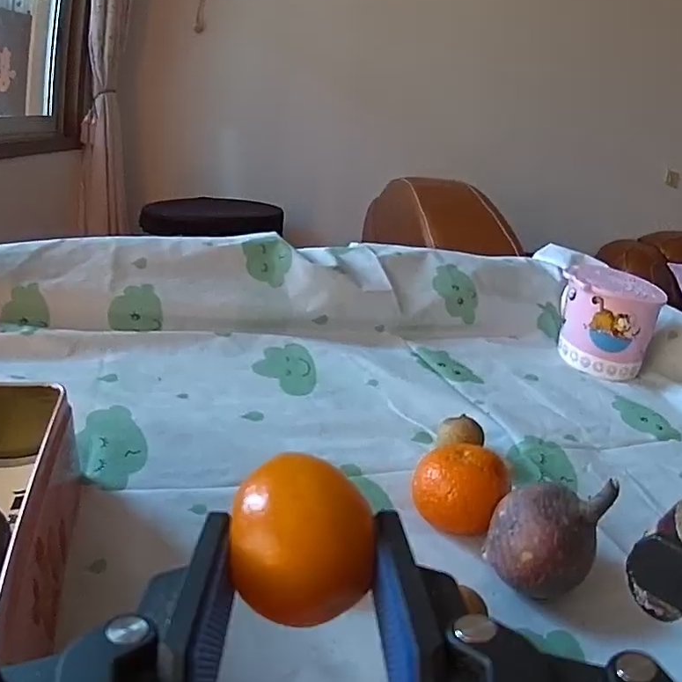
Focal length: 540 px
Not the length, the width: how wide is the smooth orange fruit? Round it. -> around 3 centimeters
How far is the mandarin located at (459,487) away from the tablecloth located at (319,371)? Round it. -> around 17 centimeters
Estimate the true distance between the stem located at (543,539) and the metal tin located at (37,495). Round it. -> around 18 centimeters
